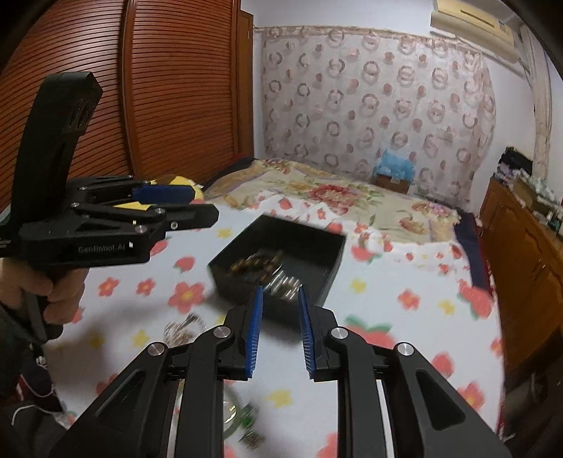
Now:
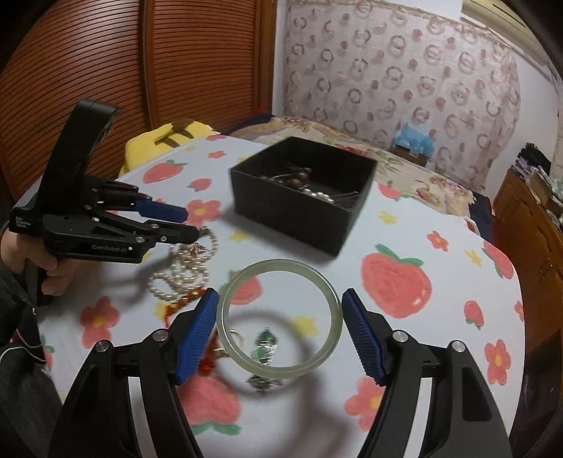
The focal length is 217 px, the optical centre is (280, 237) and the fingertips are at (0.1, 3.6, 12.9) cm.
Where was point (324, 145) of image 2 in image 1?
[295, 220]
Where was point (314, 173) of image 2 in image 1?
[288, 251]
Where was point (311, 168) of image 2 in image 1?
[284, 250]
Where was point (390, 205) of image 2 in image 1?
[361, 271]
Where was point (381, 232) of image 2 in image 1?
[351, 303]
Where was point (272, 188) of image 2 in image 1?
[245, 286]
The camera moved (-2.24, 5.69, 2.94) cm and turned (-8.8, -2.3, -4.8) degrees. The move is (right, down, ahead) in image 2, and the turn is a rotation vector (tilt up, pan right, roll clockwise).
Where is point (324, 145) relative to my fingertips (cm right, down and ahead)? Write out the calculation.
In image 1: (295, 220)
Lens distortion: too large to triangulate
Depth by eye ≈ 26.5 cm
Right of the camera ≈ 5.8 cm
Down from the camera ≈ -12.2 cm
Offset = (right, down, depth) - fingertips = (5.8, -12.2, 26.5) - (0.1, 3.6, 12.9) = (5.7, -15.8, 13.6) cm
Between the fingers? no
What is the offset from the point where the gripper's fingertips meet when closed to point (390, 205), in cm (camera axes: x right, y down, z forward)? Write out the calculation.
In image 1: (361, 271)
Lens distortion: too large to triangulate
Depth by eye ≈ 27.2 cm
Right of the camera ≈ 15.2 cm
Down from the camera ≈ -4.4 cm
Offset = (right, down, depth) - fingertips = (15.2, -4.4, 27.2) - (0.1, 3.6, 12.9) = (15.1, -8.0, 14.3) cm
Between the fingers? no
